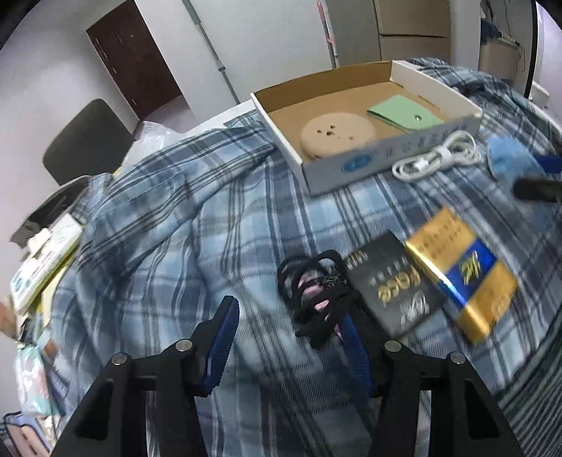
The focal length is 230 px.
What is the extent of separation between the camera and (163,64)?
2.50m

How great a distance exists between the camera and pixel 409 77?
255 mm

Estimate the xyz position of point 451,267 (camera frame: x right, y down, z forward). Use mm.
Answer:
(107, 23, 114)

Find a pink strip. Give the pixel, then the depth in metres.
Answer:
[314, 288], 0.129 metres

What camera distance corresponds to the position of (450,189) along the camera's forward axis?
163mm

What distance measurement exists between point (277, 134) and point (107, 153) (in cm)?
86.9

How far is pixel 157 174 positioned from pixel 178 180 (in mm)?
26

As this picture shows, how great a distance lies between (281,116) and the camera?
286mm

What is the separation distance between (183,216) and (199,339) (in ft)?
0.48

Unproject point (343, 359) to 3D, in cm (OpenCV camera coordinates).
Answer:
(3.7, 7.9, 11.9)

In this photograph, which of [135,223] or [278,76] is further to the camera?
[278,76]

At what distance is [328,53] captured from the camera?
109.1 cm

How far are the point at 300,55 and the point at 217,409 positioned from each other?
1497 mm

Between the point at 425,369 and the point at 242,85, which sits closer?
the point at 425,369

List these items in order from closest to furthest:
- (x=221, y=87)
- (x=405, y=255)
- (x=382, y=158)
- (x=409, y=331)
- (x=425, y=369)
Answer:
(x=425, y=369) < (x=409, y=331) < (x=405, y=255) < (x=382, y=158) < (x=221, y=87)

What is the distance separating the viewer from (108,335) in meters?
0.12

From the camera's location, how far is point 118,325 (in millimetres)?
149

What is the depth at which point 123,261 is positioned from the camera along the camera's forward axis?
179mm

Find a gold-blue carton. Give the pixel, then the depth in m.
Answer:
(464, 277), 0.108 m
